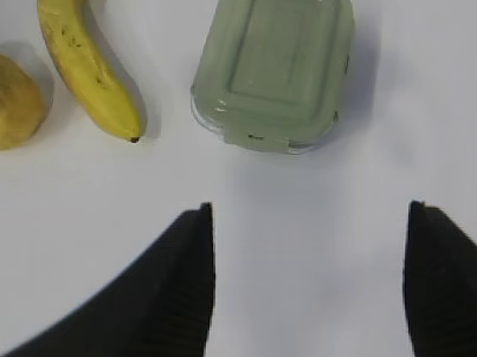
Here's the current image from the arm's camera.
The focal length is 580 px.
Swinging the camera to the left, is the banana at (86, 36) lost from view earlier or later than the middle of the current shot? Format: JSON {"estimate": "later"}
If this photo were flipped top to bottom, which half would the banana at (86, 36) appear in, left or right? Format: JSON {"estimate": "left"}
